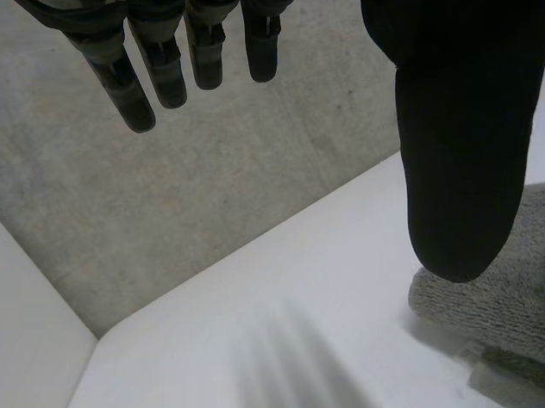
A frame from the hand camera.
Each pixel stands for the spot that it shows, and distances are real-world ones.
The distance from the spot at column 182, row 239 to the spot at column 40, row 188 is 0.269 m.
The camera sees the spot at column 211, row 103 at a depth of 0.658 m.
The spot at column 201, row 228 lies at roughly 0.691 m from the camera.
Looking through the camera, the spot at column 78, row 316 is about 0.659 m away.
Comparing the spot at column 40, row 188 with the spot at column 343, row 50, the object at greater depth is the spot at column 343, row 50.
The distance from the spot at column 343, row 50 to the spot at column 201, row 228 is 0.472 m.
